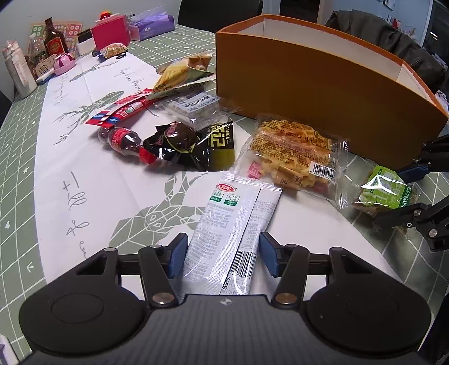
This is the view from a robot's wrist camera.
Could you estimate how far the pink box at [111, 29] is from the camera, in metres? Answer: 0.478 metres
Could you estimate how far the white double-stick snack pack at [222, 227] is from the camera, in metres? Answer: 0.169 metres
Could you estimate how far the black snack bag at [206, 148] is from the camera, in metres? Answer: 0.221 metres
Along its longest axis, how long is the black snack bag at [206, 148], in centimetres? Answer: 9.6 centimetres
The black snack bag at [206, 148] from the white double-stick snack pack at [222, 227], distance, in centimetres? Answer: 9.2 centimetres
